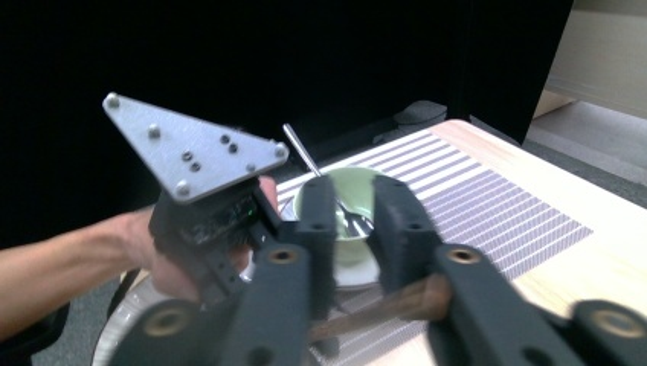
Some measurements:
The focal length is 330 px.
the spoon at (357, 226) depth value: 38.2 cm.
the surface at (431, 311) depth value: 6.6 cm.
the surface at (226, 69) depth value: 124.9 cm.
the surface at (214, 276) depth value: 18.7 cm.
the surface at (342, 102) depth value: 159.1 cm.
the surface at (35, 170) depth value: 111.6 cm.
